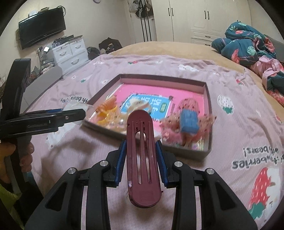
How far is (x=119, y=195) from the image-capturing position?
0.137 m

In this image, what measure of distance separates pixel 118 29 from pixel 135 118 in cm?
315.5

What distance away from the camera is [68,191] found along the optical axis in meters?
0.043

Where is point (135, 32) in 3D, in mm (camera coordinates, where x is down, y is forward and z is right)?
(-2561, 2588, -164)

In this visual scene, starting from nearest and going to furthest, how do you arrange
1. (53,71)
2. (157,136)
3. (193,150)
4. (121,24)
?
(193,150) < (157,136) < (53,71) < (121,24)

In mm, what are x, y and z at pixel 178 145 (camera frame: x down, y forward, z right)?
(49, 170, 63)

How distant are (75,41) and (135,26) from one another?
2.265m

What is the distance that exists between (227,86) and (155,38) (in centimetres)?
307.9

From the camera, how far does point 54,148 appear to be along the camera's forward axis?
209 millimetres

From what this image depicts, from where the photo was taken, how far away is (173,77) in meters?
0.311

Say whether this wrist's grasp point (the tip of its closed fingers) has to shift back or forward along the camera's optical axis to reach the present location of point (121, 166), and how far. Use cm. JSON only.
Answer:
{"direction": "back", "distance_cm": 4.8}

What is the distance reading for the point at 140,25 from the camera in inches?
93.44

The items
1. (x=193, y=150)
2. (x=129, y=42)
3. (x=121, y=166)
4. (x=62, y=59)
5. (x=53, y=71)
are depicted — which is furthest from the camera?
(x=129, y=42)

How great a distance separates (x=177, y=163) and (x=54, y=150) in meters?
0.288

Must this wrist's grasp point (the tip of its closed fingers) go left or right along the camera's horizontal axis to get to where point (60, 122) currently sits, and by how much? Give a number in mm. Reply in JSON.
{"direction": "left", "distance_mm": 106}

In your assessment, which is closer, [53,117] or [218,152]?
[53,117]

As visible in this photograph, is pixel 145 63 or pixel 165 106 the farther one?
pixel 145 63

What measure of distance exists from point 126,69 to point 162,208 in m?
0.522

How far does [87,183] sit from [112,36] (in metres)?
2.968

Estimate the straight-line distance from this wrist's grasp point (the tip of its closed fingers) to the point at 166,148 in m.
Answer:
0.060

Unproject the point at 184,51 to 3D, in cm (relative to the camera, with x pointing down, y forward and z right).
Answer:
(-56.7, 77.0, 38.1)

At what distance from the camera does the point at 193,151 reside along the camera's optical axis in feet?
0.486

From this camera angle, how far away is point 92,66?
0.614 meters

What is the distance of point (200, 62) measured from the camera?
1.415 feet

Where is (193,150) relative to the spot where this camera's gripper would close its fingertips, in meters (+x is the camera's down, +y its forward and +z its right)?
(0.016, 0.018, 0.079)

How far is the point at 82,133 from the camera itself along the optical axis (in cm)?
24.3

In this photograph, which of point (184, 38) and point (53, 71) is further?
point (184, 38)
